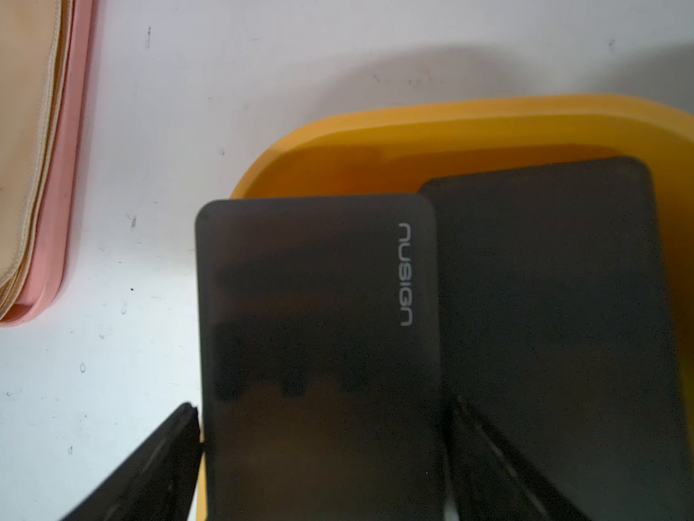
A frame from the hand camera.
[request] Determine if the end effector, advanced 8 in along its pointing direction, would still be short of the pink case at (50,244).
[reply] No.
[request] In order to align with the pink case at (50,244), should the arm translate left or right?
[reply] left
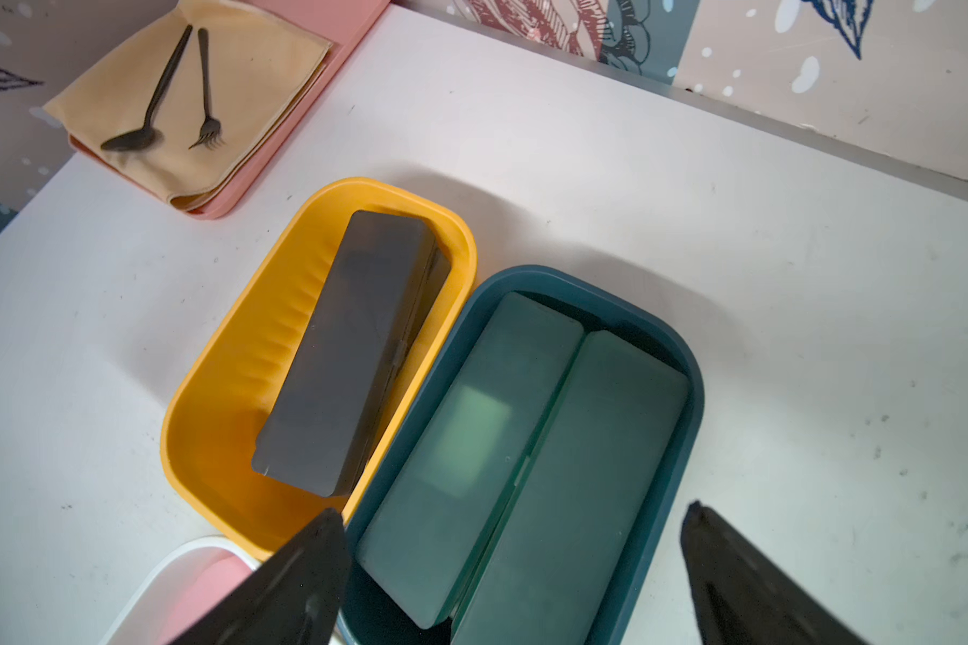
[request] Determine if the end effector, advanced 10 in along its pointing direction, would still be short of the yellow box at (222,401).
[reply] No.
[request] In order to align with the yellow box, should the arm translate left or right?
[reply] left
